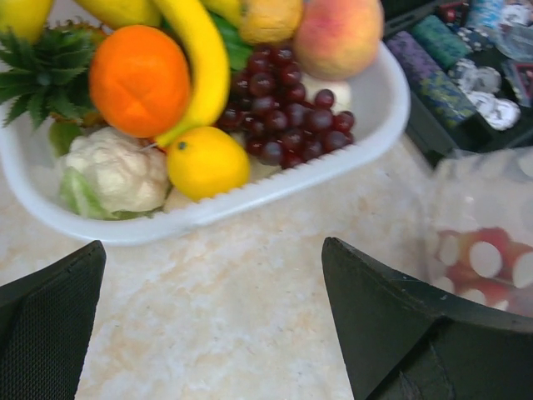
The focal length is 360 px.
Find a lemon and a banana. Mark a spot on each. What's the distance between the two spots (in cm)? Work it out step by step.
Lemon: at (206, 162), depth ≈ 28.0 cm
Banana: at (202, 58), depth ≈ 30.4 cm
Gap in the image plane ≈ 9.1 cm
Depth gap = 30.4 - 28.0 = 2.4 cm
Total distance = sqrt(gap in the image plane^2 + depth gap^2) = sqrt(9.1^2 + 2.4^2) = 9.4 cm
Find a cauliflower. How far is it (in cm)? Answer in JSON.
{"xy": [115, 171], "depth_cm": 30.3}
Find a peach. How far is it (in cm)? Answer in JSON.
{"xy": [338, 33], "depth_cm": 29.9}
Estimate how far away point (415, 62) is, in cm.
44.6
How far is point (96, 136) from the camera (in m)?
0.330
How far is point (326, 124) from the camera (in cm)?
30.7
